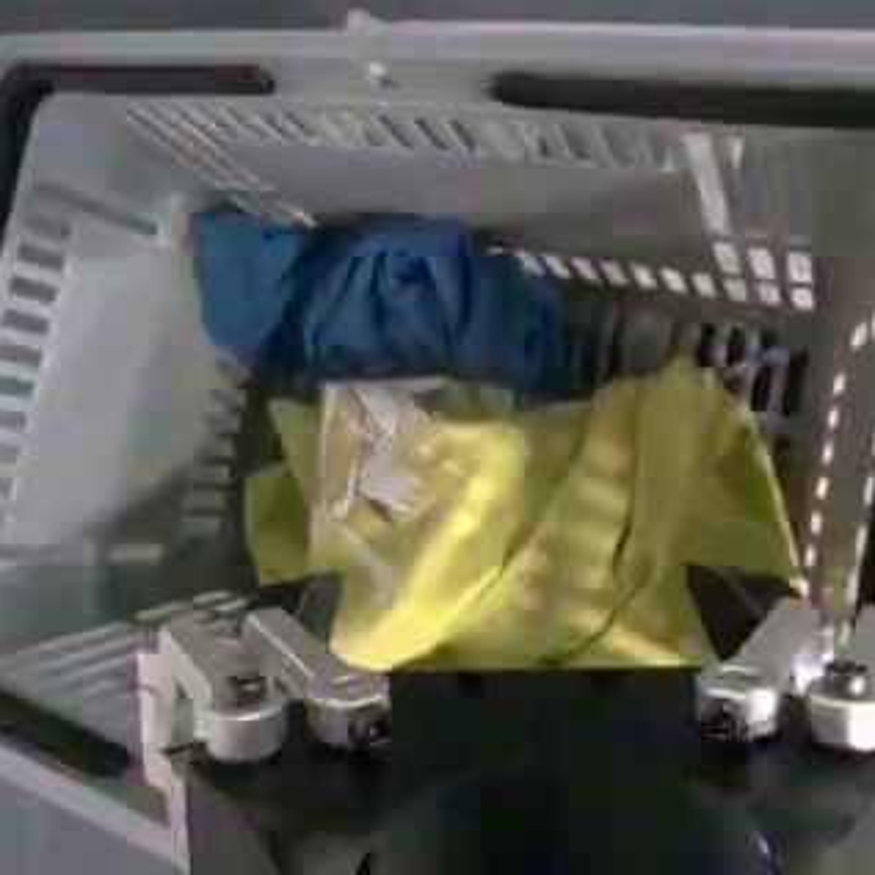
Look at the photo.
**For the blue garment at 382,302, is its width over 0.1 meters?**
No.

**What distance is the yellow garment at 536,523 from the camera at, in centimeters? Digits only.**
44.4

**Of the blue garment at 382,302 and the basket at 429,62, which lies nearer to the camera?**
basket

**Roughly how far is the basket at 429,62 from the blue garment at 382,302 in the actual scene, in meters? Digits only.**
0.168

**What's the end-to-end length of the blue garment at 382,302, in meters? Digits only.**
0.210

